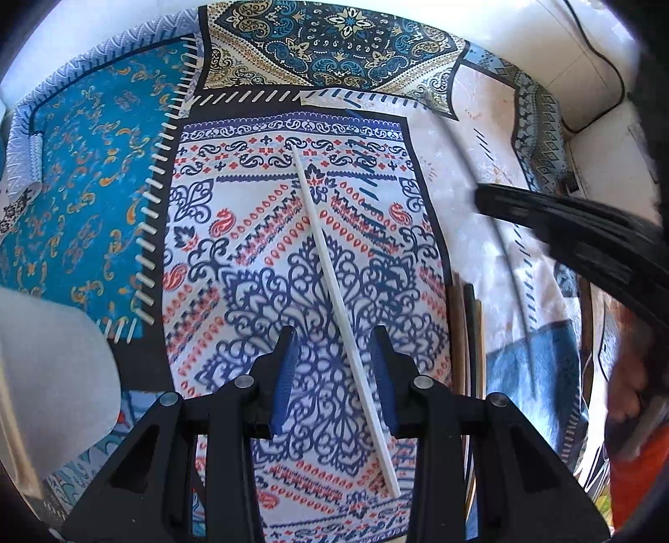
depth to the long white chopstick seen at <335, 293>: 13.5 cm
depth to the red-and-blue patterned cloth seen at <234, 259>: 12.6 cm
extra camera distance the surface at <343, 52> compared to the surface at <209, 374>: 5.6 cm
